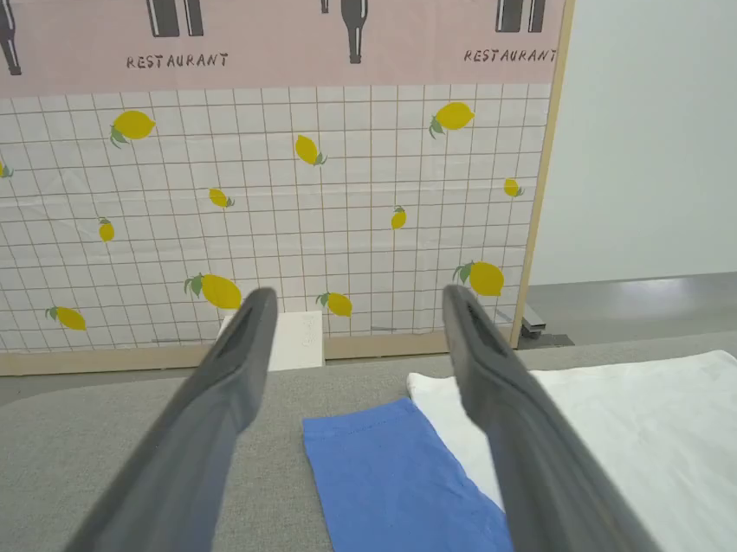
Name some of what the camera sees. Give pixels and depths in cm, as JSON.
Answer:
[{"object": "lemon-print backdrop", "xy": [224, 215], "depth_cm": 84.0}]

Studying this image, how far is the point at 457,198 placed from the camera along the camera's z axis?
2.886 ft

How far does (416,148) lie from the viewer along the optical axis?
2.699 feet

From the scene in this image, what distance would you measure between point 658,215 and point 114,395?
1.290 metres

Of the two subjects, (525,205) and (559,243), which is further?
(559,243)

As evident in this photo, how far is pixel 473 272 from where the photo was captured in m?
0.964

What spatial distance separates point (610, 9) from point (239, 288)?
39.20 inches

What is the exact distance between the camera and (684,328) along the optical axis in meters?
1.154

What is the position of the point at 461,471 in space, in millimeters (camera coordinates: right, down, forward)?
(70, 148, 321)

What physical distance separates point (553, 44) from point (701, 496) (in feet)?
2.484

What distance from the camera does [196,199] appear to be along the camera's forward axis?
32.19 inches

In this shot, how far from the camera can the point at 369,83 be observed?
0.760m

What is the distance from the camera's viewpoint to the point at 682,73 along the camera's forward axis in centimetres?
97.5

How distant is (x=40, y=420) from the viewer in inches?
15.02

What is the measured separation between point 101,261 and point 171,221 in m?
0.187

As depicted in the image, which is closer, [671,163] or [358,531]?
[358,531]

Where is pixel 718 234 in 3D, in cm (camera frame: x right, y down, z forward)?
(97.2, -11.7, 119.2)

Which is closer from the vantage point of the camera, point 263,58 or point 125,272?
point 263,58
